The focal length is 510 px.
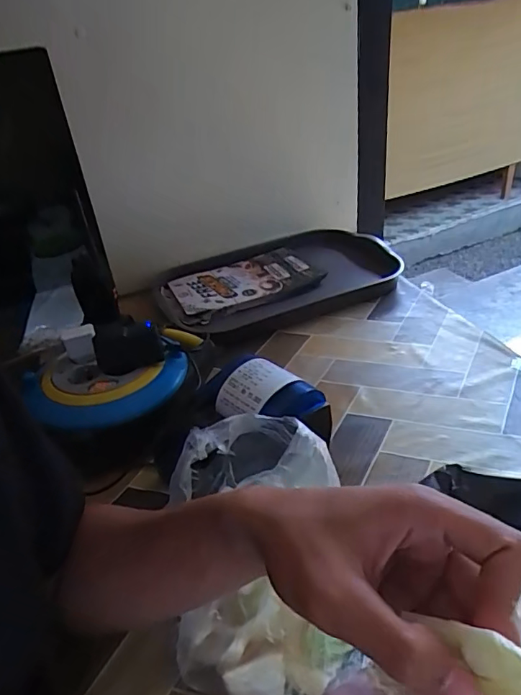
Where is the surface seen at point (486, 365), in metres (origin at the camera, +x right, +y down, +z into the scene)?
(0.289, 0.022, 0.649)

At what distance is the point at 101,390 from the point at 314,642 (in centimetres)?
32.2

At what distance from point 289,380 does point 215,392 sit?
0.078 metres

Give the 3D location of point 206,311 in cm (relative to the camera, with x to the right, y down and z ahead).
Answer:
(-8.5, -5.7, 79.4)

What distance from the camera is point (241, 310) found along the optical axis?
0.784 m

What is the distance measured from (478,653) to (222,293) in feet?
2.280

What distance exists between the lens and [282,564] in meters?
0.225

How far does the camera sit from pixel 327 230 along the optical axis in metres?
0.989

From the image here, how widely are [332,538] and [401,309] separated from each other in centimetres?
60.7

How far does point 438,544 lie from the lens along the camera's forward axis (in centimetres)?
21.3

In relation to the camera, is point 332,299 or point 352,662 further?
point 332,299

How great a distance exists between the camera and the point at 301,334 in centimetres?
73.7

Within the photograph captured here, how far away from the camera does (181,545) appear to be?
0.971ft

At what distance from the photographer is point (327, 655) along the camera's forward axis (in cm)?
35.3

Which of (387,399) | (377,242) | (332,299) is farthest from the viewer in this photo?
(377,242)

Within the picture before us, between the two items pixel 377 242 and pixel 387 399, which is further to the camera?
pixel 377 242

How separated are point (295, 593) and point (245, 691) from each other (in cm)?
16.3

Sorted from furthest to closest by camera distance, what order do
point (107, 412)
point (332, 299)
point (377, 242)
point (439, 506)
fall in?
point (377, 242), point (332, 299), point (107, 412), point (439, 506)

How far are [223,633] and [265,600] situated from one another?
4.4 cm

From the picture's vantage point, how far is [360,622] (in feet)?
0.626

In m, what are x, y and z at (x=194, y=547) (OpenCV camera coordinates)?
(-0.038, 0.114, 0.290)

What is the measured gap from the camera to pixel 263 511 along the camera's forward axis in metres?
0.249

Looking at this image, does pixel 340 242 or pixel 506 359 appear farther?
pixel 340 242
